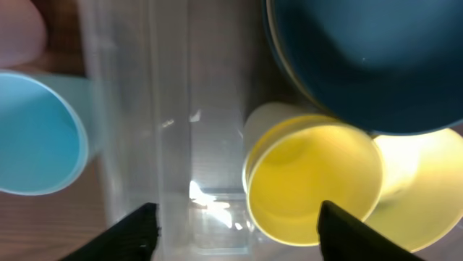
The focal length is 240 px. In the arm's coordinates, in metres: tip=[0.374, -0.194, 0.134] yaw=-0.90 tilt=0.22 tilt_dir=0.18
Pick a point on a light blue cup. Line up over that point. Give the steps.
Light blue cup: pixel (36, 133)
Going straight down, the gripper lands at: (217, 128)
Gap right in the image ≈ -0.142 m
Gap up in the image ≈ 0.007 m (as if seen from straight overhead; perspective puts the point's pixel below the landing spot)
Image right, in the arm's axes = (cos(yaw), sin(yaw)) = (cos(-0.90), sin(-0.90)) = (0.622, -0.783)
Image up, in the arm's axes = (-sin(yaw), cos(yaw)) = (0.783, 0.622)
Move = gap right · image right + gap up · image up = -0.142 · (0.622, -0.783) + 0.007 · (0.783, 0.622) = (-0.083, 0.116) m
Goal = tip + move = (0.374, -0.194) + (-0.083, 0.116) = (0.291, -0.078) m
Distance to move = √((-0.083)² + 0.116²) = 0.143 m
Lined up before the move (within 0.02 m)? 0.143 ≥ 0.02, so no
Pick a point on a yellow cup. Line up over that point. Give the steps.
Yellow cup: pixel (312, 177)
Going straight down, the gripper lands at: (217, 128)
Gap right in the image ≈ 0.073 m
Gap up in the image ≈ -0.027 m
Image right, in the arm's axes = (cos(yaw), sin(yaw)) = (cos(-0.90), sin(-0.90)) = (0.622, -0.783)
Image up, in the arm's axes = (-sin(yaw), cos(yaw)) = (0.783, 0.622)
Move = gap right · image right + gap up · image up = 0.073 · (0.622, -0.783) + (-0.027) · (0.783, 0.622) = (0.024, -0.074) m
Goal = tip + move = (0.374, -0.194) + (0.024, -0.074) = (0.398, -0.268) m
Distance to move = √(0.024² + (-0.074)²) = 0.078 m
Lined up before the move (within 0.02 m)? 0.078 ≥ 0.02, so no
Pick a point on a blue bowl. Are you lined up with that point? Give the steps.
Blue bowl: pixel (369, 58)
Going straight down, the gripper lands at: (217, 128)
Gap right in the image ≈ 0.125 m
Gap up in the image ≈ 0.067 m
Image right, in the arm's axes = (cos(yaw), sin(yaw)) = (cos(-0.90), sin(-0.90)) = (0.622, -0.783)
Image up, in the arm's axes = (-sin(yaw), cos(yaw)) = (0.783, 0.622)
Move = gap right · image right + gap up · image up = 0.125 · (0.622, -0.783) + 0.067 · (0.783, 0.622) = (0.130, -0.056) m
Goal = tip + move = (0.374, -0.194) + (0.130, -0.056) = (0.504, -0.250) m
Distance to move = √(0.130² + (-0.056)²) = 0.142 m
Lined up (within 0.02 m)? 0.142 ≥ 0.02, so no
